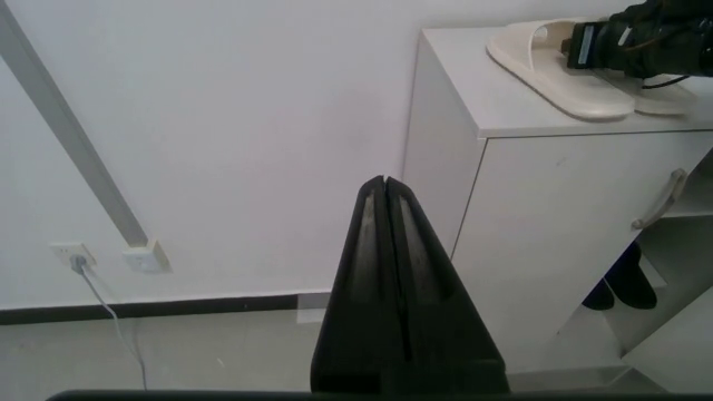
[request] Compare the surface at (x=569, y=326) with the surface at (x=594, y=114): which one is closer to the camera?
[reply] The surface at (x=594, y=114) is nearer.
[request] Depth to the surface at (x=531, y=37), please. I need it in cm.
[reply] 35.2 cm.
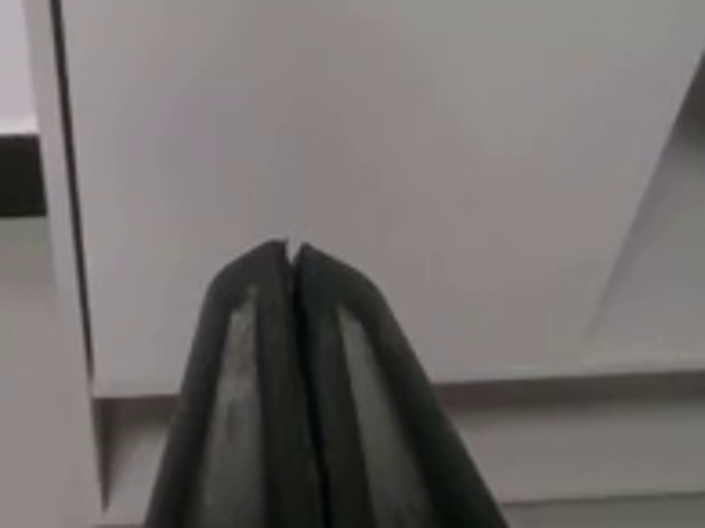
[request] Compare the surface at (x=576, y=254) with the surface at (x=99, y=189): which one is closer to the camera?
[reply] The surface at (x=99, y=189) is nearer.
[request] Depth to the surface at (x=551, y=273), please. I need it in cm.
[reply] 50.0 cm.
